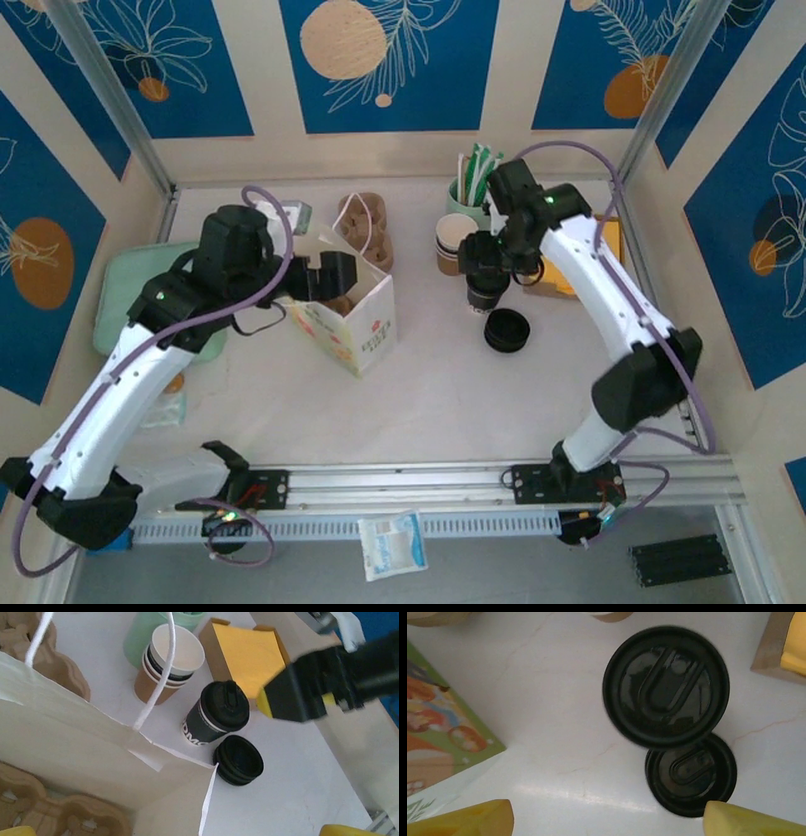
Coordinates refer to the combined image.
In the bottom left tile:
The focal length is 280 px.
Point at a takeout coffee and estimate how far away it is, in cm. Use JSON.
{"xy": [214, 713], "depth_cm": 42.5}
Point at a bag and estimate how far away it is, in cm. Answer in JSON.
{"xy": [87, 737], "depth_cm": 22.7}
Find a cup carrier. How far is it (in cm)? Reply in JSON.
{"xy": [45, 822], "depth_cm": 33.9}
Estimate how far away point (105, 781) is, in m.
0.310
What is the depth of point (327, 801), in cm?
61.8
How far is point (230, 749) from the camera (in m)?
0.505
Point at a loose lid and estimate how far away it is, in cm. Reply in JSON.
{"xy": [239, 761], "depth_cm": 50.3}
